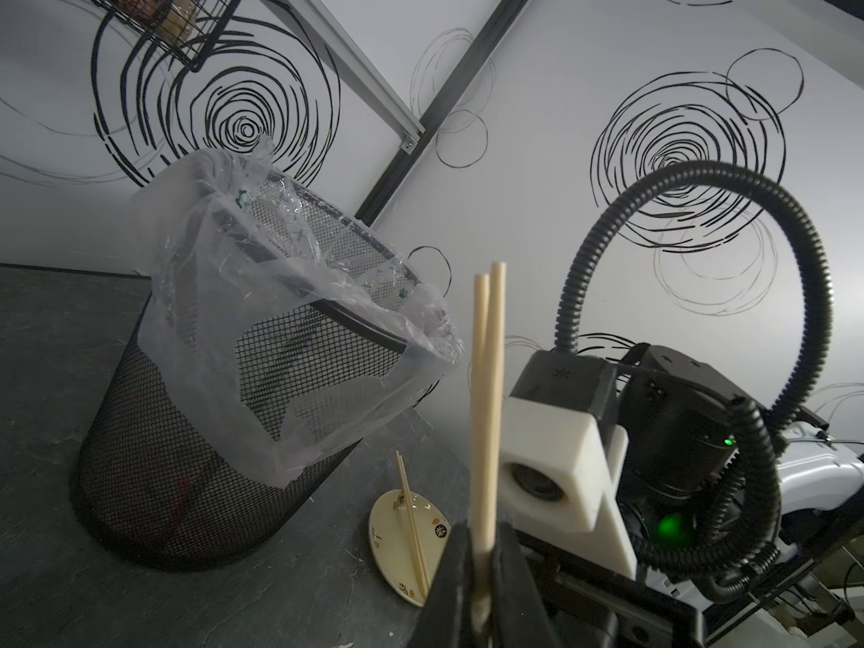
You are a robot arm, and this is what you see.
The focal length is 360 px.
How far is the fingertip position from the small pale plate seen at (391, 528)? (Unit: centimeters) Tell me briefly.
44.6 cm, roughly.

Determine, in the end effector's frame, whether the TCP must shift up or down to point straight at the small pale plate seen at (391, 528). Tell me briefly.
The gripper should go down.

